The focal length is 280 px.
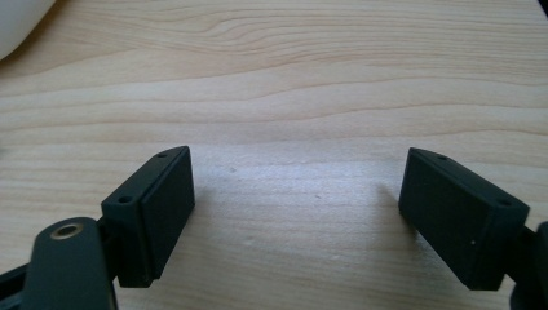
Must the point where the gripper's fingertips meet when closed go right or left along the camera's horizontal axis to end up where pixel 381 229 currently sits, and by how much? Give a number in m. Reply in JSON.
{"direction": "right", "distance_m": 0.029}

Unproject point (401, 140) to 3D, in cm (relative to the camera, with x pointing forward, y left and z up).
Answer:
(11.6, -5.3, 0.6)

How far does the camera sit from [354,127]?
0.118 meters

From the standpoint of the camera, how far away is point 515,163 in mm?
112

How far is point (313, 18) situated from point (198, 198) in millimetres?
112

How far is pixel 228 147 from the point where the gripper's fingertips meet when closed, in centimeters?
2.9

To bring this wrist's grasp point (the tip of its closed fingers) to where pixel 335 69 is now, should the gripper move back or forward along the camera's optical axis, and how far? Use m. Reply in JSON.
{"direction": "forward", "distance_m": 0.021}

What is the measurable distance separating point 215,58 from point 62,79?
7.1 centimetres

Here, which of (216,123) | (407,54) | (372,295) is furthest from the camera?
(407,54)

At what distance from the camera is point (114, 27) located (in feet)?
0.476

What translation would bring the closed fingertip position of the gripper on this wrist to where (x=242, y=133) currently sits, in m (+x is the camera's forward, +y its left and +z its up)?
(0.004, 0.022, 0.015)

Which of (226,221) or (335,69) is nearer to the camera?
(226,221)

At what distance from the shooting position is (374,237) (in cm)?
9.7

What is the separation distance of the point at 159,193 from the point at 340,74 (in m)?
0.099

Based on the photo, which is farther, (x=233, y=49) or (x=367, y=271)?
(x=233, y=49)

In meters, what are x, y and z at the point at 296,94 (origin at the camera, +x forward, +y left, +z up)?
(0.126, -0.010, 0.027)

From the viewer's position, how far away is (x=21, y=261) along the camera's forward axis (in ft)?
0.294

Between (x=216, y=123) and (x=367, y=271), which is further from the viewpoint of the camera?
(x=216, y=123)

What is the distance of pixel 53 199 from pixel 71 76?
2.39 inches

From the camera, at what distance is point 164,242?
0.071 metres

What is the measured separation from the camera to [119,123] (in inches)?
4.64

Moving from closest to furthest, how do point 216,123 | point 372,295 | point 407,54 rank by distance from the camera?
point 372,295 < point 216,123 < point 407,54

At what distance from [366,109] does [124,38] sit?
124mm

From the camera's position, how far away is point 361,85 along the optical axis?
12.9 centimetres

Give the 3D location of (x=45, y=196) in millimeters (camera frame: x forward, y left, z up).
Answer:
(103, 84, -16)

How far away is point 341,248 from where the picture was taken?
96 millimetres

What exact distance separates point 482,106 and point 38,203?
0.185 metres
